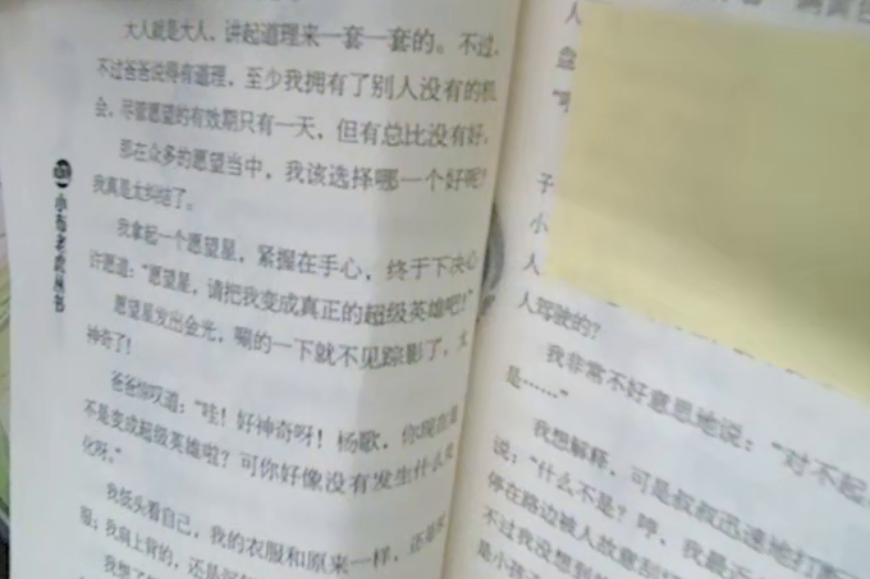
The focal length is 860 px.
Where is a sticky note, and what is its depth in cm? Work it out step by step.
Location: (802, 202)
Opposite edges: (749, 354), (841, 33)
Apparent size = √((841 − 749)² + (354 − 33)²) = 334 px
Actual size ≈ 5.0 cm
Depth = focal length × actual size ÷ apparent size = 860 × 5.0 ÷ 334 = 12.9 cm
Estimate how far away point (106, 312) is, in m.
0.196
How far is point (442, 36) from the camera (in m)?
0.157
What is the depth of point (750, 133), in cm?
14.1
